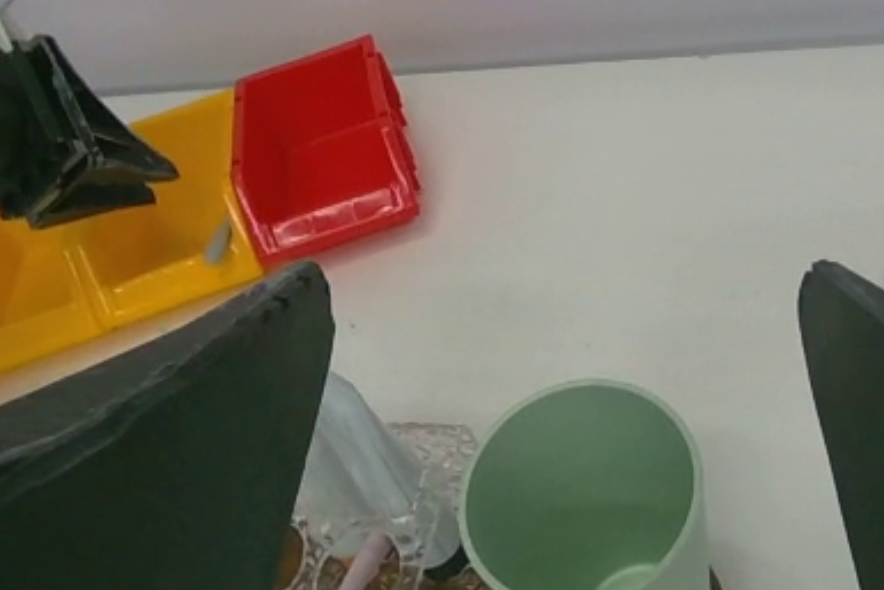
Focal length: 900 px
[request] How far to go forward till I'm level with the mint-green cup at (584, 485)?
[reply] approx. 5.5 centimetres
